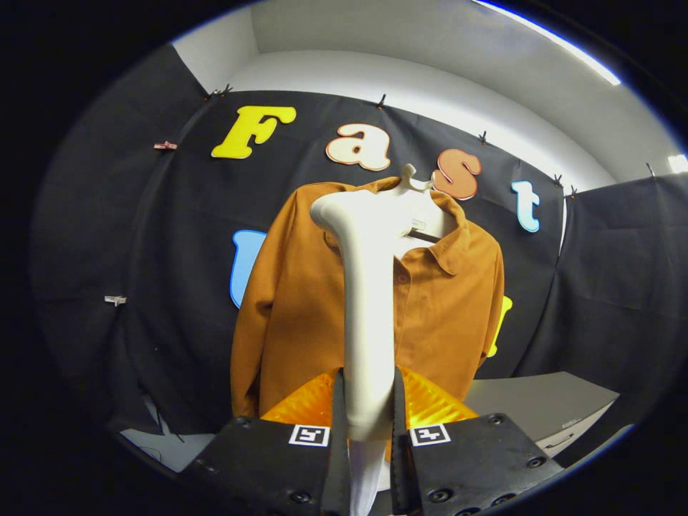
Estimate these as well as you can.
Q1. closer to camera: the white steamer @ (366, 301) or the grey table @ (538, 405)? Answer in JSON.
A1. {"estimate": "white steamer"}

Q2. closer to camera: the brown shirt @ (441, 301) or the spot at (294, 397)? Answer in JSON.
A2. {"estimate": "spot at (294, 397)"}

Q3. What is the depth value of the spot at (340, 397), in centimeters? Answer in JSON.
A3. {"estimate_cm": 9.5}

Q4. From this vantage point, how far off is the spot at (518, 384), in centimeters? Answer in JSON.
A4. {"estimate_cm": 38.5}

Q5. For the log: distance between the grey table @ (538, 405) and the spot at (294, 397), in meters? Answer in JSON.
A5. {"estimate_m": 0.544}

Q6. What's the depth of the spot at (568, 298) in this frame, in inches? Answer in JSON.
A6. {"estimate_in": 26.6}

